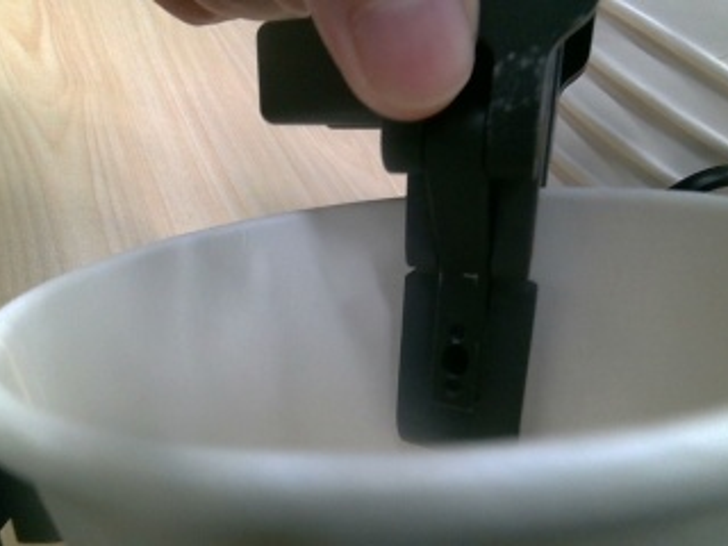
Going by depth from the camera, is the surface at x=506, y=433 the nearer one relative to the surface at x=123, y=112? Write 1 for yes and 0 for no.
1

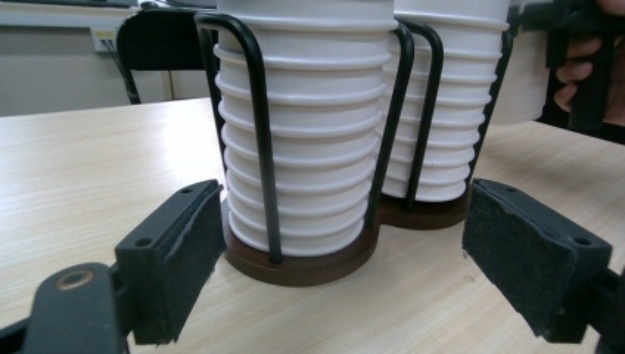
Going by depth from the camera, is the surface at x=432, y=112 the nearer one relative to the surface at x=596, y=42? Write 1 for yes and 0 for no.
1

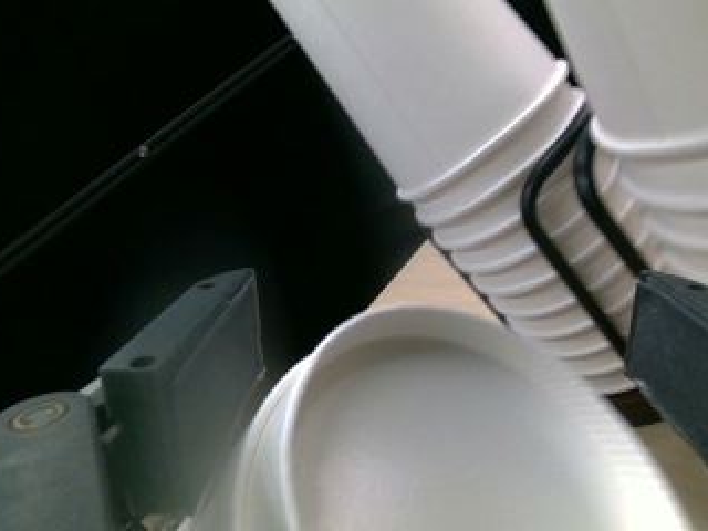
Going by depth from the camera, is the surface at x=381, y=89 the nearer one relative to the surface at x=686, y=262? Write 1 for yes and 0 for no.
0

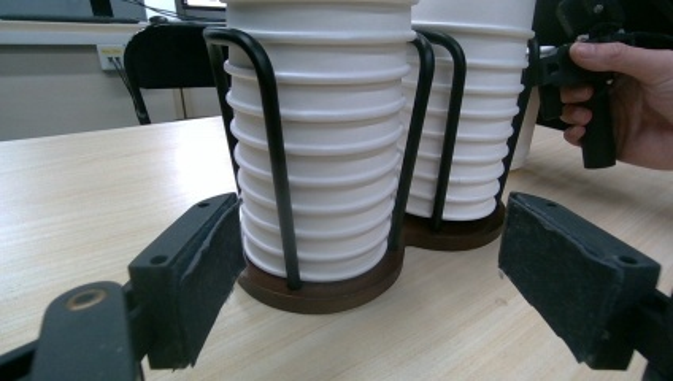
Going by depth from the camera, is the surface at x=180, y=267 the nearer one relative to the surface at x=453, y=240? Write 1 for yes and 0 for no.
1

